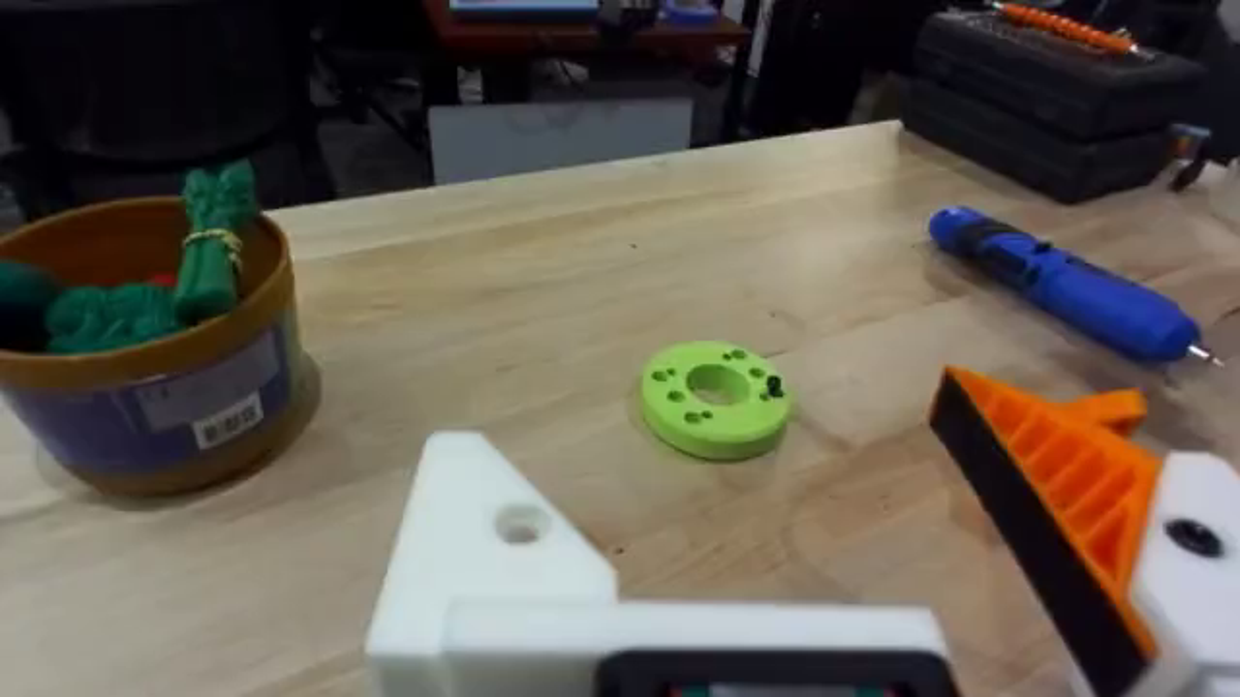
Tell me the width of the blue screwdriver in the real world. Report lengths in mm. Answer in JSON.

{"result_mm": 46}

In this picture, how far from the camera is the bucket? Report lengths in mm. Answer in JSON.

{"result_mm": 298}

